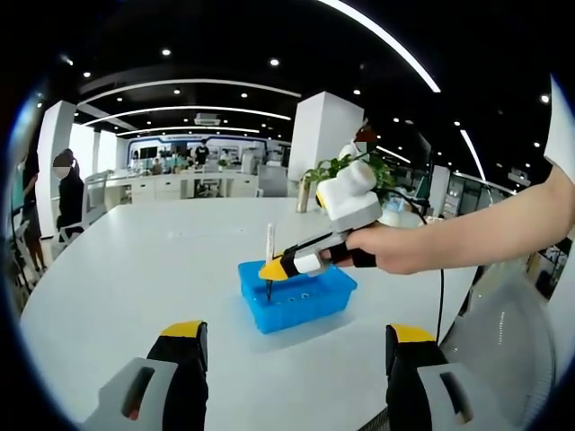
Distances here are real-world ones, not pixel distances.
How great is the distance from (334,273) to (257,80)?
3570 millimetres

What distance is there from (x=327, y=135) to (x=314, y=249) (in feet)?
10.250

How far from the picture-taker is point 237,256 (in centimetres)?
44.0

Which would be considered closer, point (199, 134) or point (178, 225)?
point (178, 225)

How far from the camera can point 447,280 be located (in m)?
0.421

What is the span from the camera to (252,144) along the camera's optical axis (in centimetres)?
443.4

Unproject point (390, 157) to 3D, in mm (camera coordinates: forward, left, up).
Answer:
(4691, -2660, 2210)

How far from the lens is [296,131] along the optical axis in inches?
130.41

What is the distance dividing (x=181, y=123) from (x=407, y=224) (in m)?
5.433

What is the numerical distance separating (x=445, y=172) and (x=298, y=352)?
6248 mm

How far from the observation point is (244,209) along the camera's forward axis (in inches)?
33.76

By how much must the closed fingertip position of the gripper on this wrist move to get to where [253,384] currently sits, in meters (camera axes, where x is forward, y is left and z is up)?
(0.044, 0.053, -0.111)

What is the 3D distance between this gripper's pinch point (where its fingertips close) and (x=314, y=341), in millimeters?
154

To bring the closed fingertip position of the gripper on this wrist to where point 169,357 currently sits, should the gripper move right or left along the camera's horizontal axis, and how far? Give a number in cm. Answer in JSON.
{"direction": "left", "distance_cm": 6.0}

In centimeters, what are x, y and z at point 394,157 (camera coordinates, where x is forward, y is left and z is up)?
(469.6, -282.2, 223.6)

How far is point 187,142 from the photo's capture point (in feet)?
12.682

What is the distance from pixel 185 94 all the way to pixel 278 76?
2.075m

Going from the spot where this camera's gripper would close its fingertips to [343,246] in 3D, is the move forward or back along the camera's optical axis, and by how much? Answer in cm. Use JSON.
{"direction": "forward", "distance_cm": 10.0}

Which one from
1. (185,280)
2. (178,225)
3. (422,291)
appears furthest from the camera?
(178,225)

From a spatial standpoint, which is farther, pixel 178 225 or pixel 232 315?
pixel 178 225

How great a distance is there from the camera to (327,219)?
2.857ft

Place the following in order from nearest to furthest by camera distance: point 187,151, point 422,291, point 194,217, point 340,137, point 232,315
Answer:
point 232,315 < point 422,291 < point 194,217 < point 340,137 < point 187,151

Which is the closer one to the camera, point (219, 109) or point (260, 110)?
point (219, 109)

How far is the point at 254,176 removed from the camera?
2613 mm

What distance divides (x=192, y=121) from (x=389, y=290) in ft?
17.950

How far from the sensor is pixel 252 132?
14.172ft

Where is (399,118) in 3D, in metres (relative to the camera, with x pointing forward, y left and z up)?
(2.909, -2.051, 2.355)
